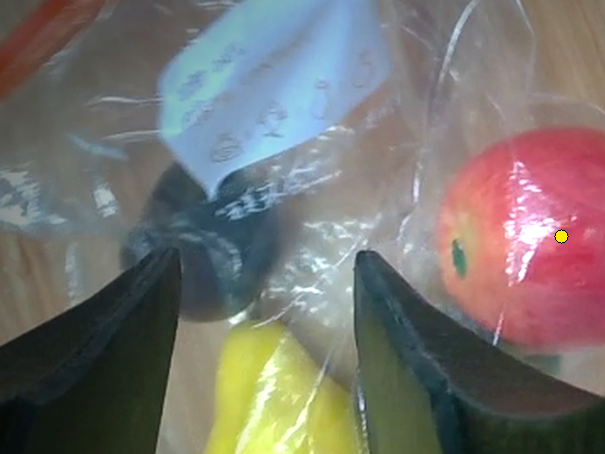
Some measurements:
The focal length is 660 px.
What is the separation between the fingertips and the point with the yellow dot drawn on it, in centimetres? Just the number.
10.6
